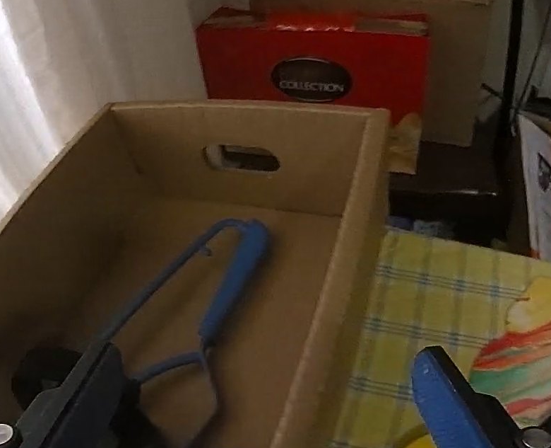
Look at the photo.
How far is the surface at column 31, row 230 from where the picture was taken? No need to be exact.
Answer: 285 millimeters
How far does the camera sit from the surface at column 511, row 224? No need to be exact.
Answer: 608 millimeters
Pick the farther one: the surface at column 97, row 320 or the surface at column 98, row 422.
Answer: The surface at column 97, row 320
Report the depth value at the surface at column 311, row 443. No need to be exact.
Answer: 163 millimeters
Next: the surface at column 66, row 98 or the surface at column 364, row 232, which is closer to the camera?
Answer: The surface at column 364, row 232
The surface at column 364, row 232 and the surface at column 66, row 98: distance? No need to be exact.
Answer: 278 millimeters
